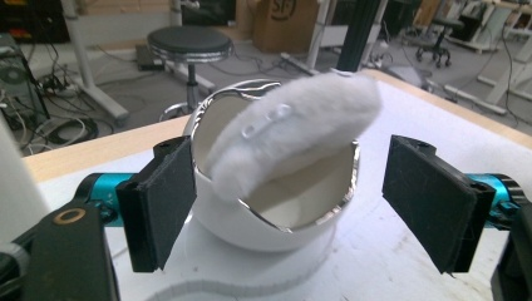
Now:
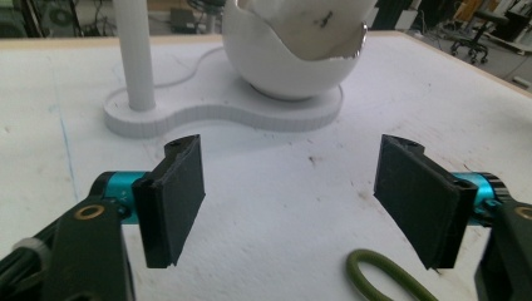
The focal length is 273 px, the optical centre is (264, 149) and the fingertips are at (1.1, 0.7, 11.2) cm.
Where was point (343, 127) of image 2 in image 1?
[342, 258]
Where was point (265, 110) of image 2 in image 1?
[246, 274]
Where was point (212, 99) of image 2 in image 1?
[176, 271]
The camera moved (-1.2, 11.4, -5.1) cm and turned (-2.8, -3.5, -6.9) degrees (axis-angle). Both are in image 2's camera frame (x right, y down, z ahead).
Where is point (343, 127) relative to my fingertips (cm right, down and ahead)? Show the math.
In image 1: (342, 258)
Lens distortion: small
Corrected for the turn = (342, 258) rotated by (2.8, 3.5, 6.9) degrees = (346, 254)
Parallax in y = 254 - 127 = 127 px
Pixels from centre = 254 - 149 = 105 px
Depth = (focal length * move down - pixels from centre * move ahead) / parallax = (273 * 11.4 - 105 * (-5.1)) / 127 = (3112.2 - (-535.5)) / 127 = 3647.7 / 127 = 28.7 cm
Right of the camera = (x - centre x) * depth / focal length = (343 - 264) * 28.7 / 273 = 8.3 cm
Down from the camera = (y - centre y) * depth / focal length = (127 - 149) * 28.7 / 273 = -2.3 cm
From the fingertips = (right, down, depth) - fingertips = (8.3, -2.3, 28.7) - (1.1, 0.7, 11.2) = (7.2, -3.0, 17.5) cm
Between the fingers? no
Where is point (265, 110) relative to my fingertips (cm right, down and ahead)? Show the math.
In image 1: (246, 274)
Lens distortion: small
Corrected for the turn = (246, 274) rotated by (2.8, 3.5, 6.9) degrees = (249, 256)
Parallax in y = 256 - 110 = 146 px
Pixels from centre = 256 - 149 = 107 px
Depth = (focal length * move down - pixels from centre * move ahead) / parallax = (273 * 11.4 - 107 * (-5.1)) / 146 = (3112.2 - (-545.7)) / 146 = 3657.9 / 146 = 25.1 cm
Right of the camera = (x - centre x) * depth / focal length = (265 - 264) * 25.1 / 273 = 0.1 cm
Down from the camera = (y - centre y) * depth / focal length = (110 - 149) * 25.1 / 273 = -3.6 cm
From the fingertips = (right, down, depth) - fingertips = (0.1, -3.6, 25.1) - (1.1, 0.7, 11.2) = (-1.0, -4.3, 13.9) cm
Between the fingers? no
